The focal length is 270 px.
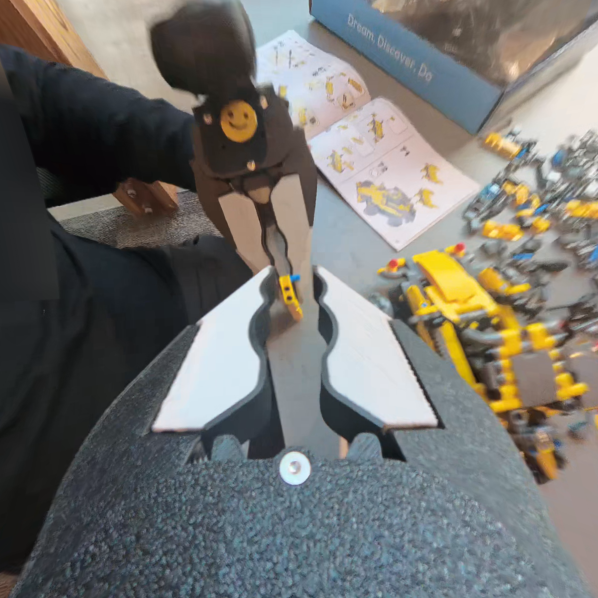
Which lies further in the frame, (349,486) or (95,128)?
(95,128)

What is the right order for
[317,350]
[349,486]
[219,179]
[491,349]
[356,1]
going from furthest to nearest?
[356,1] > [317,350] > [219,179] > [491,349] > [349,486]

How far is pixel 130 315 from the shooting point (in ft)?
0.91

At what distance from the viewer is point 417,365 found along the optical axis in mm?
79

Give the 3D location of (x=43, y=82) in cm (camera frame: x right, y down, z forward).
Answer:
(-26.8, -22.8, 27.9)

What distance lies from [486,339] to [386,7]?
16.03 inches

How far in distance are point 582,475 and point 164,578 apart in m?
0.32

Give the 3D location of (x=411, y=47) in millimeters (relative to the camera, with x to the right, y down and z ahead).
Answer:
(133, -297, 315)

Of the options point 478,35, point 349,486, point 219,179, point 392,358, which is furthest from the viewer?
point 478,35

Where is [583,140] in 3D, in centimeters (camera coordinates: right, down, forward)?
(32.3, -18.0, 30.5)

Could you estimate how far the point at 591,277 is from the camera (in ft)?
0.86

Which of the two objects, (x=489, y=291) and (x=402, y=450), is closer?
(x=402, y=450)

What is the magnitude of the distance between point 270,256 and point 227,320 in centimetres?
12.5

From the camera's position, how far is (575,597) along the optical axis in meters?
0.04

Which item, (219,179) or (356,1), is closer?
(219,179)

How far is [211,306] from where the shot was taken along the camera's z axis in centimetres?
37.5

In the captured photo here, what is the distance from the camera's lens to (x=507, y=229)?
276 mm

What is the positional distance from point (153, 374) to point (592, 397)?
261 millimetres

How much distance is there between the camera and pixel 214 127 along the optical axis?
0.19 metres

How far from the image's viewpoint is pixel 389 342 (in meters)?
0.09

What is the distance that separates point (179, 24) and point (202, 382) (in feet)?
0.45

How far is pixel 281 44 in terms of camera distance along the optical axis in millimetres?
385

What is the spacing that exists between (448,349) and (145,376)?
0.641 ft
